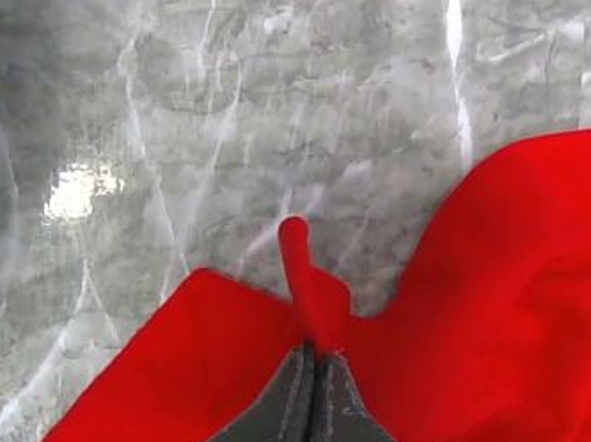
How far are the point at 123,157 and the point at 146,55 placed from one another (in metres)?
0.03

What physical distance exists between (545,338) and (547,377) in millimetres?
12

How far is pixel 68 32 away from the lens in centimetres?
18.0

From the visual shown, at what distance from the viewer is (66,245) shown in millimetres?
180

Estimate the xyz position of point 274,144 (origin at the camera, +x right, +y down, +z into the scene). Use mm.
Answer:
(-5, -20, 190)

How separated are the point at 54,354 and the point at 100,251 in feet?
0.09

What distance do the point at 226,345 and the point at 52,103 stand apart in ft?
0.24

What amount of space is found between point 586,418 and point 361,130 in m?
0.11

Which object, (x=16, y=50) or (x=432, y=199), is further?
(x=432, y=199)

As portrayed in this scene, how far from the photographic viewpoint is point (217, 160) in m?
0.19

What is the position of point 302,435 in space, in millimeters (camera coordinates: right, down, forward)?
(1, 31, 99)

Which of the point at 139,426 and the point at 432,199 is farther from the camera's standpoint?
the point at 432,199

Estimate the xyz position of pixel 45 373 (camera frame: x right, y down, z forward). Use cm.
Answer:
(-6.4, 3.9, 17.9)

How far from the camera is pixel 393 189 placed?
197 millimetres

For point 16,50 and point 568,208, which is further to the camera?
point 568,208

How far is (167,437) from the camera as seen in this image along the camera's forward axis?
0.18 m

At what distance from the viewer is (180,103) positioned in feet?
0.61

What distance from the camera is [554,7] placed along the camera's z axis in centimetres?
20.6

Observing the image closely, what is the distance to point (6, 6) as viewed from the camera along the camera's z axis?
17.8 cm

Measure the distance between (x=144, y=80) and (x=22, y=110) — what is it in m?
0.03

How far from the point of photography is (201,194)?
0.612 ft
